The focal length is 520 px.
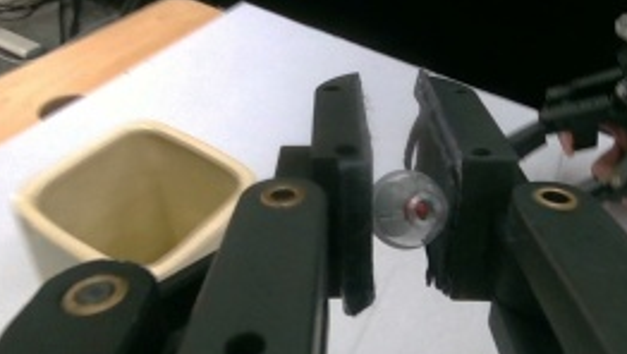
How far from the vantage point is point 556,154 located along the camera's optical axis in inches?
18.54

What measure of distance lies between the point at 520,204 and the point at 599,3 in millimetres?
1144

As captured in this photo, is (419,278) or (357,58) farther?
(357,58)

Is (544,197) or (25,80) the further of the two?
(25,80)

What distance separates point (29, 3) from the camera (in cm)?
174.8

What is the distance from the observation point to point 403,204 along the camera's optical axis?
9.2cm

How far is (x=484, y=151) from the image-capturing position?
8.5 cm

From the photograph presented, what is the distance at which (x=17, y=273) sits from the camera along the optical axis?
319mm

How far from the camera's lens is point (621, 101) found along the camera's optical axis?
13.50 inches

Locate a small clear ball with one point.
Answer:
(405, 209)

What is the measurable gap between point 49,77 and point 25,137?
4.55 inches

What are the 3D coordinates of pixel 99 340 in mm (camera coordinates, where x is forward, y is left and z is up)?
(56, 22, -17)

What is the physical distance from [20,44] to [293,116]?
4.619ft

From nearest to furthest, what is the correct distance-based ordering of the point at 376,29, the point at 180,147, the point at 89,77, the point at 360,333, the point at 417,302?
the point at 180,147
the point at 360,333
the point at 417,302
the point at 89,77
the point at 376,29

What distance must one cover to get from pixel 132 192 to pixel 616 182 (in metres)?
0.291

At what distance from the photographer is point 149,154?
27.4 cm

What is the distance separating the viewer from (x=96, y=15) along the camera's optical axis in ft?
5.832

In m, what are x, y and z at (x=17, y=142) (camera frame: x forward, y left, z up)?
(0.400, 0.217, 0.026)
